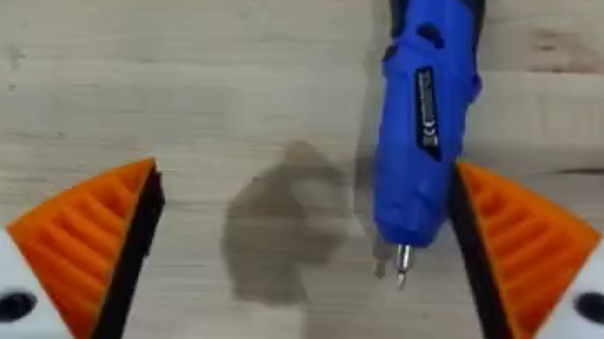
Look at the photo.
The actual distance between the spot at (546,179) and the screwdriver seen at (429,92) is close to 9.8 cm.
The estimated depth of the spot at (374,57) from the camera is 37.3 cm.
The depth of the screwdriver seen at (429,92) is 32.8 cm.
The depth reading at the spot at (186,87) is 37.5 cm.
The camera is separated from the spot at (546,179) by 36.7 cm.
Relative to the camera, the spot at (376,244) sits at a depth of 36.7 cm.
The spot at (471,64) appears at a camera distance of 33.8 cm.
